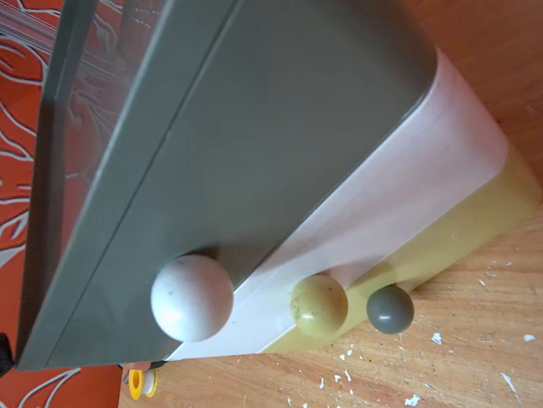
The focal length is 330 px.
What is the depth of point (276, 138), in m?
0.09
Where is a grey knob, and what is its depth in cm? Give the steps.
Pixel: (390, 310)
Edges: (370, 320), (411, 300)
Size in pixels = sqrt((411 - 370)^2 + (320 - 300)^2) = 46 px
Physical size: about 2.8 cm
Depth = focal length * physical size / size in pixels = 330 * 2.8 / 46 = 20.1 cm
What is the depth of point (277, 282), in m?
0.16
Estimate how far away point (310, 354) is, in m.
0.31
